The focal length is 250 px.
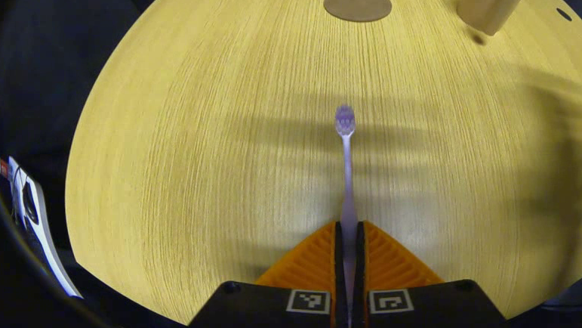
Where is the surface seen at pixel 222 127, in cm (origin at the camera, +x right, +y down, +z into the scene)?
(-6.1, -3.4, 20.4)

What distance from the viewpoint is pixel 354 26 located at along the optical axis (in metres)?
0.221

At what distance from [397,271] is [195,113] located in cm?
21.3

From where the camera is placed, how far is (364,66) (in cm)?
20.3

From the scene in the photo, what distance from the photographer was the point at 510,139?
152 millimetres

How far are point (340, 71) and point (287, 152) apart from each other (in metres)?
0.100

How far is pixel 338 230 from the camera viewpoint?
0.461 ft

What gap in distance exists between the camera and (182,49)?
26.0 cm

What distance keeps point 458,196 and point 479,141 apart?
0.060 m

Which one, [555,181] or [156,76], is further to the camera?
[156,76]

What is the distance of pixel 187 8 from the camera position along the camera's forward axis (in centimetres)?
29.9

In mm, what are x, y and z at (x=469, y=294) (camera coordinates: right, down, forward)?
(59, 60, 59)

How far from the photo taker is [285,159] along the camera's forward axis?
0.188m

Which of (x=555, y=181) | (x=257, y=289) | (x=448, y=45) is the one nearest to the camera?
(x=257, y=289)

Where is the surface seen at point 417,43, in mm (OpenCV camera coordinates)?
(131, -146, 202)

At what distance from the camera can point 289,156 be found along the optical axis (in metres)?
0.188

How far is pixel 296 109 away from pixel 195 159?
10.1cm

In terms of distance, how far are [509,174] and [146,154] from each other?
1.131 feet

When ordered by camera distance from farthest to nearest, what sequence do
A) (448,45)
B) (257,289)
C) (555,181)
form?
(448,45)
(555,181)
(257,289)

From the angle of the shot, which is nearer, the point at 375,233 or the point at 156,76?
the point at 375,233

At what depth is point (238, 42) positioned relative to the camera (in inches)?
9.58

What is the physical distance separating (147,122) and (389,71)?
0.259m

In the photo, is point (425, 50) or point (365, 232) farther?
point (425, 50)
